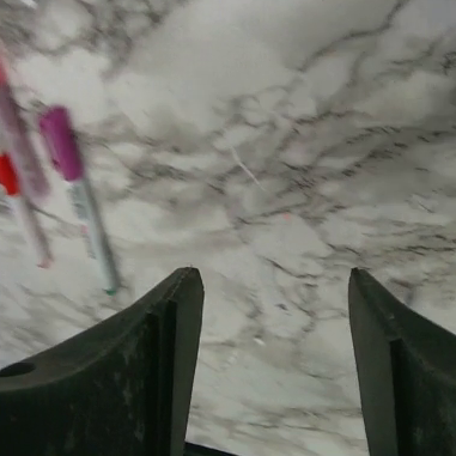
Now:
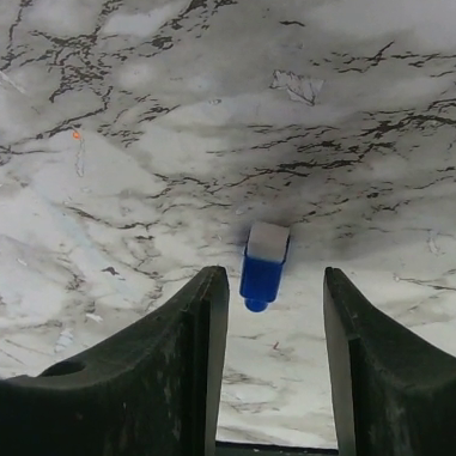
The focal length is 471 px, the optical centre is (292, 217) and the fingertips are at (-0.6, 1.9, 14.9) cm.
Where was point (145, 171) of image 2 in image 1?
[322, 242]
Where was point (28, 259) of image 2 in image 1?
[229, 291]
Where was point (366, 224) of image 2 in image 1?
out of view
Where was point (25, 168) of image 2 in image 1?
[250, 232]
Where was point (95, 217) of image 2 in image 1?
[282, 267]
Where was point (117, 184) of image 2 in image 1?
[302, 248]
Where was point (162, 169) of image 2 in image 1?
[333, 241]
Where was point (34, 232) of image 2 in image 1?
[239, 273]
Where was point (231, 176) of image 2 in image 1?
[375, 250]
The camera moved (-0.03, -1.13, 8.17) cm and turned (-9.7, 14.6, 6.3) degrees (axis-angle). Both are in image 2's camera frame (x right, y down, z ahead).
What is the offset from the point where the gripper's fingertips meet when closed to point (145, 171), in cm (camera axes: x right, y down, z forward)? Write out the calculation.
Match in image 1: (322, 242)
Lens distortion: small
Corrected for the turn = (322, 242) rotated by (9.7, -14.6, -6.3) degrees = (199, 165)
Shift in x = 199 - 145 = 54 px
Pixels from centre = 199 - 292 = -93 px
Depth = (focal length * move right - pixels from centre * move ahead) / shift = (471 * (-0.03) - (-93) * 8.17) / 54 = (-14.13 - (-759.81)) / 54 = 745.68 / 54 = 13.8 cm
Right of the camera = (x - centre x) * depth / focal length = (145 - 292) * 13.8 / 471 = -4.3 cm
Down from the camera = (y - centre y) * depth / focal length = (171 - 217) * 13.8 / 471 = -1.3 cm
From the fingertips = (right, down, depth) - fingertips = (-4.3, -1.3, 13.8) - (-0.6, 1.9, 14.9) = (-3.7, -3.2, -1.1) cm
Between the fingers? no
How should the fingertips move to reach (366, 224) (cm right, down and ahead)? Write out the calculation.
Match in image 1: out of view, so can't triangulate
Depth: about 14.0 cm
Right of the camera = (x - centre x) * depth / focal length = (366 - 292) * 14.0 / 471 = 2.2 cm
Down from the camera = (y - centre y) * depth / focal length = (224 - 217) * 14.0 / 471 = 0.2 cm
From the fingertips = (right, down, depth) - fingertips = (2.2, 0.2, 14.0) - (-0.6, 1.9, 14.9) = (2.8, -1.7, -0.9) cm
Between the fingers? maybe
